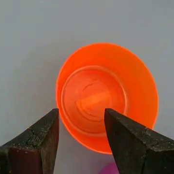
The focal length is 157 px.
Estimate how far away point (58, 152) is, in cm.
16.7
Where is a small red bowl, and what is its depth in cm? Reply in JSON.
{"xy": [108, 96], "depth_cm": 19.5}
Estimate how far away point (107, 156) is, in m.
0.18
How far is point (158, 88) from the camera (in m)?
0.24
